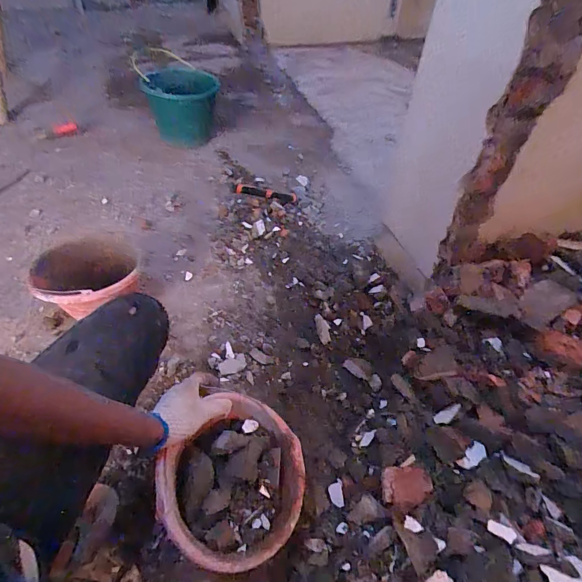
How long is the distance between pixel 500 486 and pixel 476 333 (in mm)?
292

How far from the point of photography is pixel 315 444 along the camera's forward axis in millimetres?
807

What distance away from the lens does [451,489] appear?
2.220 feet

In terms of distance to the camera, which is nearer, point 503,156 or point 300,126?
point 503,156

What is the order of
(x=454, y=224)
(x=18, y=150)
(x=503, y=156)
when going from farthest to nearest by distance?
(x=18, y=150) → (x=454, y=224) → (x=503, y=156)

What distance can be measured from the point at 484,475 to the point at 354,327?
0.411 metres

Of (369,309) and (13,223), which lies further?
(13,223)

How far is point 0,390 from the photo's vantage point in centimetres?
43.3

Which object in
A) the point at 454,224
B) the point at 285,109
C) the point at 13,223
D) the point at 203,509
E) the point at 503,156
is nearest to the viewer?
the point at 203,509

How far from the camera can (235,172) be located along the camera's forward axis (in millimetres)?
1358

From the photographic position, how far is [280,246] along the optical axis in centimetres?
117.1

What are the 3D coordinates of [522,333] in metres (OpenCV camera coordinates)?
(0.484, 0.089, 0.791)

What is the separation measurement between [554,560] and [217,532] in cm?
50.5

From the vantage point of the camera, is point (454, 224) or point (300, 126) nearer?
point (454, 224)

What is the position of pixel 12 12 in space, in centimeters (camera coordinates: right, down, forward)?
(-118.3, -118.3, 160.5)

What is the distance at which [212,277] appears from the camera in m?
1.073

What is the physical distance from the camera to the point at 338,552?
64.0cm

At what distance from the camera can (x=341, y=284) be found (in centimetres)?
103.5

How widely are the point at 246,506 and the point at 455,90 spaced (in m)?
1.380

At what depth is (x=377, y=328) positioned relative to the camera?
0.927 meters

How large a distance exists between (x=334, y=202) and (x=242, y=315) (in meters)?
0.567

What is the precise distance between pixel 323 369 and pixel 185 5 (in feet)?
6.370

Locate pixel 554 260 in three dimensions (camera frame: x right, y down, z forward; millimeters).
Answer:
(705, -83, 1013)
